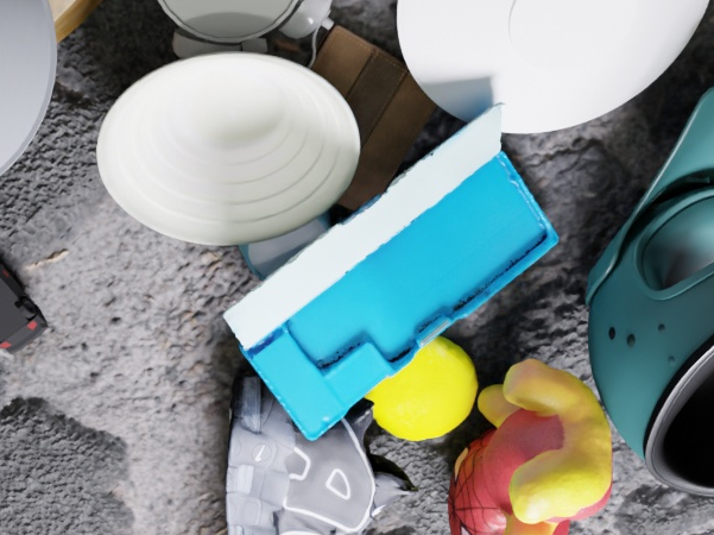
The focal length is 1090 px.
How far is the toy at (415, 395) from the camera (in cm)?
87.5
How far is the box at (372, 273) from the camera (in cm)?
79.2
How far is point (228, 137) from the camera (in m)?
0.726
